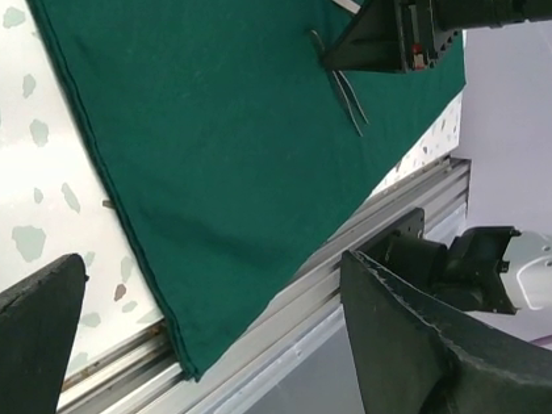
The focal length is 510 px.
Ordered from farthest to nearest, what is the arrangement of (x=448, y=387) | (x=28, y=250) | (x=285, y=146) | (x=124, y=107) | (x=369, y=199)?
1. (x=369, y=199)
2. (x=285, y=146)
3. (x=124, y=107)
4. (x=28, y=250)
5. (x=448, y=387)

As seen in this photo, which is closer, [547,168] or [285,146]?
[285,146]

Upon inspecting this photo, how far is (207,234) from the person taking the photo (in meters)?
0.366

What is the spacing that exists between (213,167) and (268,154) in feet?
0.213

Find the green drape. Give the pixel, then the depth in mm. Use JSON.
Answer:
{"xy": [193, 24], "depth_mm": 321}

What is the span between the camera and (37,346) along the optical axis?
0.359 ft

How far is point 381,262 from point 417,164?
0.150 metres

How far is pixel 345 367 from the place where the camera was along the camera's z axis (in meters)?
0.601

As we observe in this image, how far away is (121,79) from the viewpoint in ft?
0.933

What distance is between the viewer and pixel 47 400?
0.383 feet

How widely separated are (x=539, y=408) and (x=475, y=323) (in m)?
0.040

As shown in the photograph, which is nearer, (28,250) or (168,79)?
(28,250)

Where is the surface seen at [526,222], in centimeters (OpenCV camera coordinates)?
(38.3, 2.3, 81.4)

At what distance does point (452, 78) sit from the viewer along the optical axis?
712mm

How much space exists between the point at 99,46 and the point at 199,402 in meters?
0.277

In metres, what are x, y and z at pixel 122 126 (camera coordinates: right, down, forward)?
(-0.089, -0.047, 0.291)

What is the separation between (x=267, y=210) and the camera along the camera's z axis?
422mm

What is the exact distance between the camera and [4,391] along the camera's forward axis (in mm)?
94
